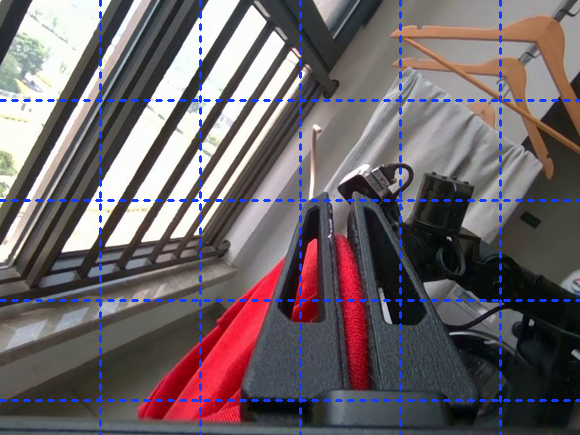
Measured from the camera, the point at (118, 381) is 1144 mm away.
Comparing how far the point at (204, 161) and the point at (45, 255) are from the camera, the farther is the point at (204, 161).
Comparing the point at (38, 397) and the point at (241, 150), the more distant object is the point at (241, 150).
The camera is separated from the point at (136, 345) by 1304 mm.
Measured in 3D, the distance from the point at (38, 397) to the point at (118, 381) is 213 mm.
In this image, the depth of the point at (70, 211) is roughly 817 mm.
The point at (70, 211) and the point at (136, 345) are 655 mm apart.
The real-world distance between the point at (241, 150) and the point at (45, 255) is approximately 645 mm.
